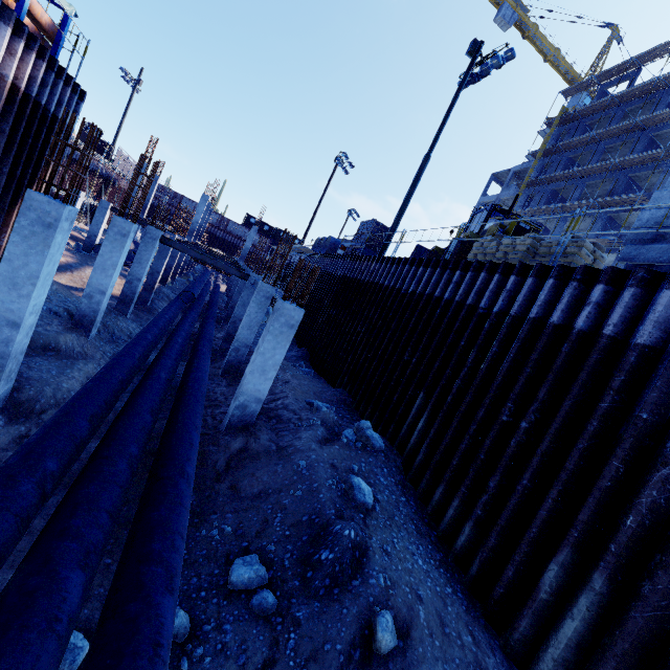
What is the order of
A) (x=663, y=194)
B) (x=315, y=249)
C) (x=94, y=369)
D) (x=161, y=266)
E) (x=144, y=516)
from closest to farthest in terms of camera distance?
(x=144, y=516), (x=663, y=194), (x=94, y=369), (x=161, y=266), (x=315, y=249)

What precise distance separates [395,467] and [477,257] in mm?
7150

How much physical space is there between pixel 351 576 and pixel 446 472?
3.24 meters

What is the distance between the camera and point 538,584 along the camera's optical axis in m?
5.18

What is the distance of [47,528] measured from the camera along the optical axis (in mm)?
3578

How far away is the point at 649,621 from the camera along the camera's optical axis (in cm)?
407

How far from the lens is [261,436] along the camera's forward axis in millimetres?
8156

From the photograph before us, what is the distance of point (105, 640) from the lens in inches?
113

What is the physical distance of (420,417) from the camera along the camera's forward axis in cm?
908

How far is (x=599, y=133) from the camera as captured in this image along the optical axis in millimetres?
34500

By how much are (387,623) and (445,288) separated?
8.17 metres

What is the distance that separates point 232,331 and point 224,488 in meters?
11.6

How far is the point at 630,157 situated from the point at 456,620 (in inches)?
1597

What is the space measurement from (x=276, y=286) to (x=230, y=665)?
3293 cm

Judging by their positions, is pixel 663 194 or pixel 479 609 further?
pixel 663 194

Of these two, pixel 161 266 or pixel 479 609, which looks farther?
pixel 161 266

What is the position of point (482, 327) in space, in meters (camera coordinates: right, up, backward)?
(3.66, 0.20, -8.34)

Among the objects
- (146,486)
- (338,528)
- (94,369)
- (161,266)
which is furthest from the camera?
(161,266)

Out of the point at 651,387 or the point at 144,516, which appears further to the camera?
the point at 651,387

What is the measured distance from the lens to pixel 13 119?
837 centimetres

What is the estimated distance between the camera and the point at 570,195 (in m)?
36.5

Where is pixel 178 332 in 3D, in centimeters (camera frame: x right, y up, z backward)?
(-551, 9, -1180)

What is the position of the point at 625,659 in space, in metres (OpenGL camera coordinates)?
(3.58, -3.99, -4.13)
